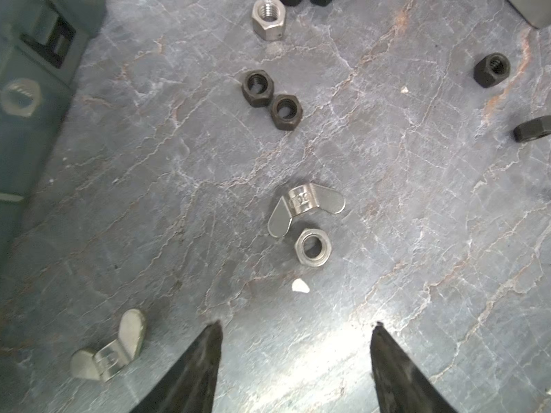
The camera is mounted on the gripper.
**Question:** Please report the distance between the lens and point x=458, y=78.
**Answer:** 17.5 cm

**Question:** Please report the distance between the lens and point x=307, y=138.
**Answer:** 17.1 cm

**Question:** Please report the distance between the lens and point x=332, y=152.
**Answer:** 17.0 cm

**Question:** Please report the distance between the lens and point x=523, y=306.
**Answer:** 15.6 cm

